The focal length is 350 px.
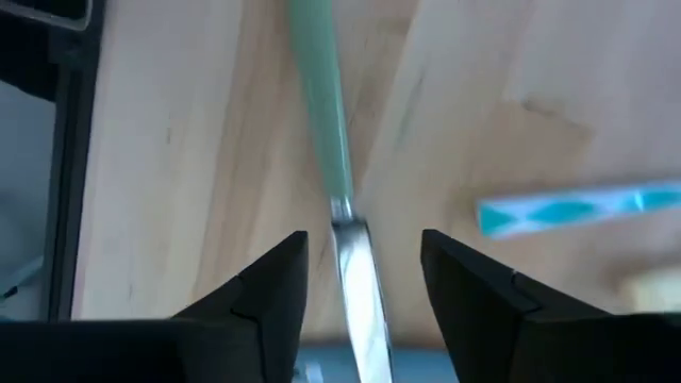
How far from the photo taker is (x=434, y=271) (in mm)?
97

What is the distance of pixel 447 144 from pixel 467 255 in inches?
3.10

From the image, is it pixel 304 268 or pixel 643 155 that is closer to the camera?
pixel 304 268

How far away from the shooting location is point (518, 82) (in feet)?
0.478

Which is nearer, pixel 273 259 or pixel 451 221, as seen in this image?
pixel 273 259

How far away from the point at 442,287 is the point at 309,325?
0.110 metres

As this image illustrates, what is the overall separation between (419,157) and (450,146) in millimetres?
14

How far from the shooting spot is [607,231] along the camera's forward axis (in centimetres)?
15.4

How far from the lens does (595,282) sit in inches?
6.26

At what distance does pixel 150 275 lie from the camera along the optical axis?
0.188 metres

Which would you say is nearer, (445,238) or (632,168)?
(445,238)

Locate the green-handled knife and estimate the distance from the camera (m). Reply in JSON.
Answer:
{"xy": [322, 117], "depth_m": 0.156}

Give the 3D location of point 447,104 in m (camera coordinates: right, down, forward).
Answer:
(0.047, -0.037, 0.151)

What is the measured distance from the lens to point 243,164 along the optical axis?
168 millimetres

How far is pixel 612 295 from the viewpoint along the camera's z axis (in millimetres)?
159

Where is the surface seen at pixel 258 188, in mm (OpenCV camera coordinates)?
(-40, -1, 170)

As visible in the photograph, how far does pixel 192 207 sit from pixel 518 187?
15.7 centimetres

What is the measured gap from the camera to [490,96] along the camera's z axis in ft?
0.486
